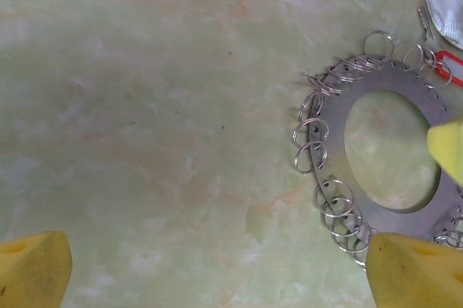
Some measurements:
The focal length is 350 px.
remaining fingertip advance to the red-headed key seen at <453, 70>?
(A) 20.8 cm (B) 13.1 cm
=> (A) 20.8 cm
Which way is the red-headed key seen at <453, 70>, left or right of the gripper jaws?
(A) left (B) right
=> (B) right
